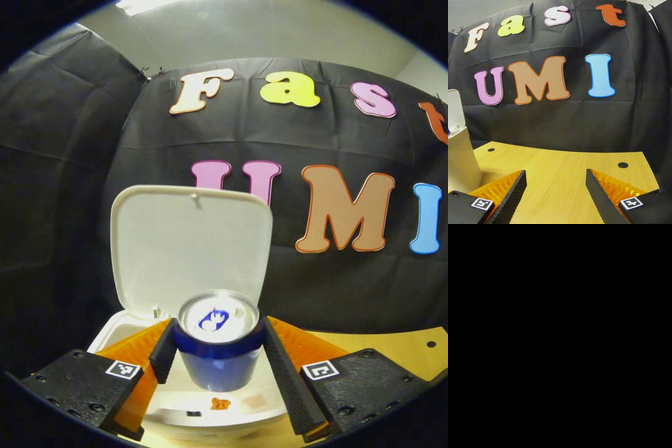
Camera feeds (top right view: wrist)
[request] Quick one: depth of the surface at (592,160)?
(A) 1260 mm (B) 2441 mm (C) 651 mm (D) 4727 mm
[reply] C
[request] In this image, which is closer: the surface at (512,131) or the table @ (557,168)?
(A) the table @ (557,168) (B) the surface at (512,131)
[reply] A
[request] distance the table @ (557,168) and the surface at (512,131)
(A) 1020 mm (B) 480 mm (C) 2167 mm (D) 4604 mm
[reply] B
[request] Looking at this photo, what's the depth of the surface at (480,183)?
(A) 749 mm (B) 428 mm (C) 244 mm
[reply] B
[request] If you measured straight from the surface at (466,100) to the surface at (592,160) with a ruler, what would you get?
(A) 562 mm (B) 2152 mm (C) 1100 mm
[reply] C
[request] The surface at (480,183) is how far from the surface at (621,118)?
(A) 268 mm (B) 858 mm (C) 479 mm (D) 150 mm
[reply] B
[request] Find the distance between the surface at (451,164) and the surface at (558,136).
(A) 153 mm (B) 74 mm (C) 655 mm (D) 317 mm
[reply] C
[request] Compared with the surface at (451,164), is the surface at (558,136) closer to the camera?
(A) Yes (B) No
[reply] B
